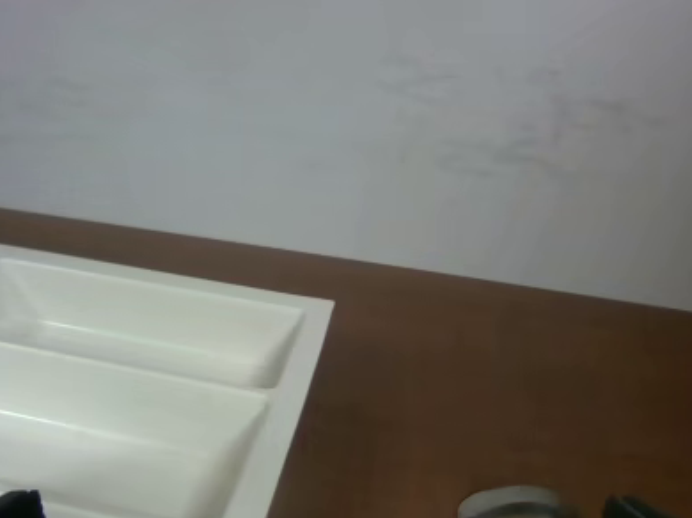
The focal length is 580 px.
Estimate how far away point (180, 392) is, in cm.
33.7
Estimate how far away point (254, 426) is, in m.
0.333
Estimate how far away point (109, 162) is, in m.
0.623
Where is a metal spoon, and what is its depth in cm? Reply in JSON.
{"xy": [520, 513], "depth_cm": 32.8}
